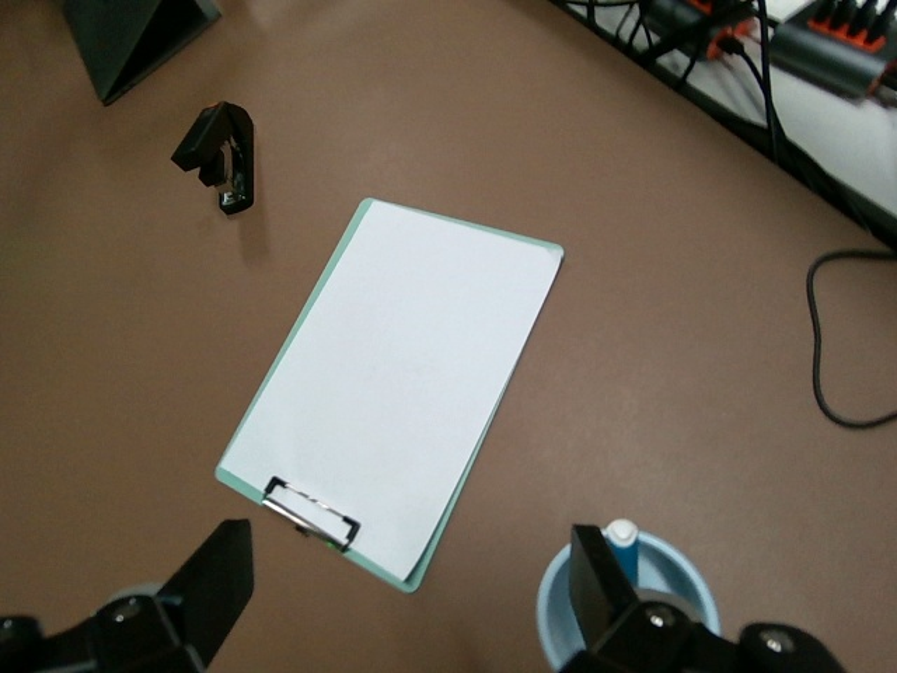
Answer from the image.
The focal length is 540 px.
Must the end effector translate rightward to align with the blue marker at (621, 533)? yep
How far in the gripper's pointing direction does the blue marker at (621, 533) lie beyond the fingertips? Approx. 10.1 centimetres.
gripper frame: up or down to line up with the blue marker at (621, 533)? Down.
